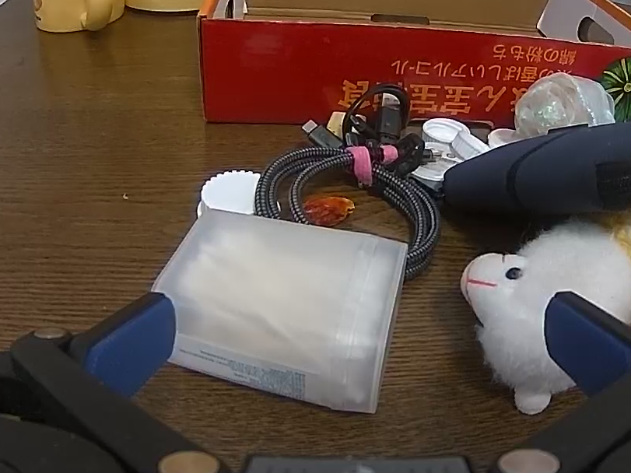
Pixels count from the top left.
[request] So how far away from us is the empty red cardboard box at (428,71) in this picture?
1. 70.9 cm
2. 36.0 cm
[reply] 2.
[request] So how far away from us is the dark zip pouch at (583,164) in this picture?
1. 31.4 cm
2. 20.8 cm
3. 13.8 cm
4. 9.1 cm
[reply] 2.
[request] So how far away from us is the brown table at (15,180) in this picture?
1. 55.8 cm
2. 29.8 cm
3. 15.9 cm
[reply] 2.
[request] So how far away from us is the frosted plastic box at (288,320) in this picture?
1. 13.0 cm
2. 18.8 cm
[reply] 2.
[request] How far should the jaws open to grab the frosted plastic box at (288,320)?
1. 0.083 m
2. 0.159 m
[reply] 1.
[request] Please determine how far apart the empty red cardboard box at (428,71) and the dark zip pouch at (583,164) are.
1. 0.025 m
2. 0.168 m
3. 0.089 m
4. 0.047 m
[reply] 2.
